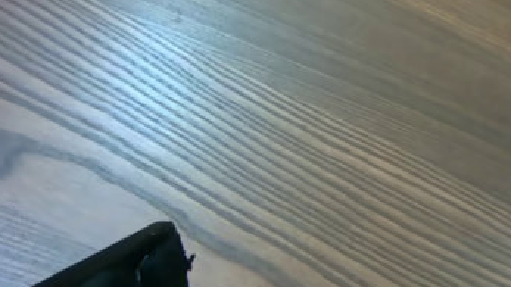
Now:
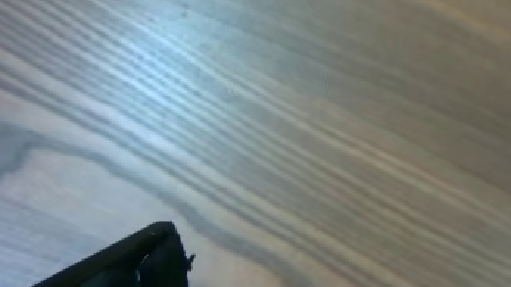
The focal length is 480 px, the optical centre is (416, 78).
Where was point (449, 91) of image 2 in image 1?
[443, 97]
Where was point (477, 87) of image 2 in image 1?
[471, 93]
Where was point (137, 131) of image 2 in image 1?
[129, 136]
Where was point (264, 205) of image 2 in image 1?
[256, 210]
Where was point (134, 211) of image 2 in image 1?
[126, 217]
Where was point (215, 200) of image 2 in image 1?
[208, 206]
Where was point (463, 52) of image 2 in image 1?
[456, 58]
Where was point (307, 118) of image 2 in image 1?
[300, 123]
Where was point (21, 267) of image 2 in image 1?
[9, 273]
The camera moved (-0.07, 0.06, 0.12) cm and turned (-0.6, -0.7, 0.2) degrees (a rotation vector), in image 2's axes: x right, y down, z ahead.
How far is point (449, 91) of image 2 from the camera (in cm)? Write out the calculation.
Same point in image 1: (443, 97)
Lens distortion: small
Without the rotation = (443, 97) rotated by (0.6, 0.7, -0.2) degrees = (449, 92)
Parallax in y = 92 - 91 = 1 px, too small to triangulate
Depth ≈ 40.7 cm
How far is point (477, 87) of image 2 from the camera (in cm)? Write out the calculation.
Same point in image 1: (471, 93)
Lens distortion: small
Without the rotation = (471, 93) rotated by (0.6, 0.7, -0.2) degrees = (477, 88)
Parallax in y = 88 - 87 = 1 px, too small to triangulate
Depth ≈ 41.4 cm
